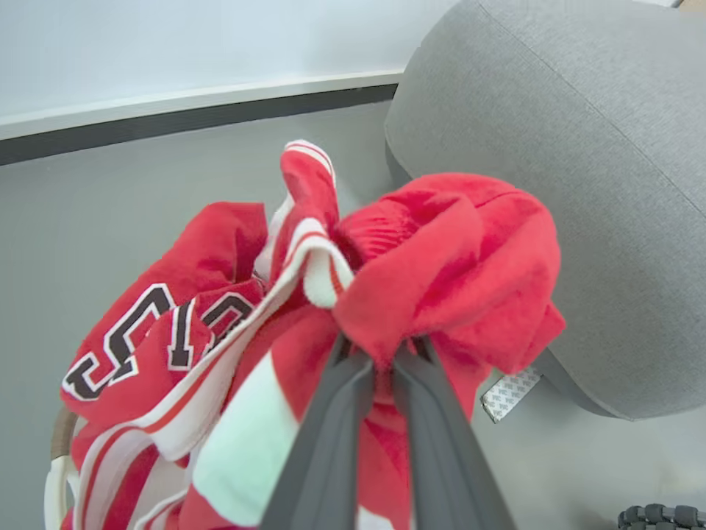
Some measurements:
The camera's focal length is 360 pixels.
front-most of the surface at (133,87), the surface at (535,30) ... the surface at (535,30)
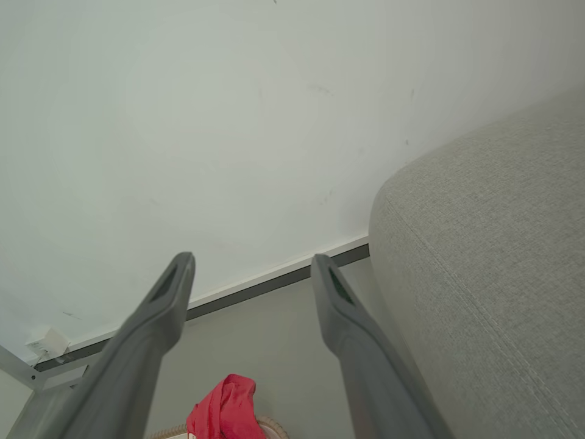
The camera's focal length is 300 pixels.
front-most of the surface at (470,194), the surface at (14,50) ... the surface at (470,194)
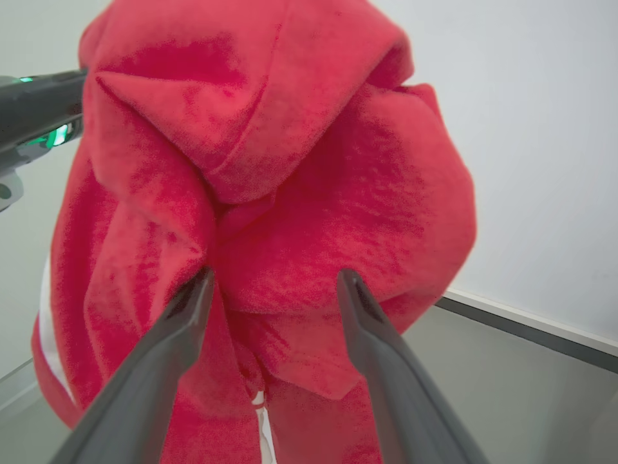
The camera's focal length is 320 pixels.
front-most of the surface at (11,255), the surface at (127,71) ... the surface at (127,71)
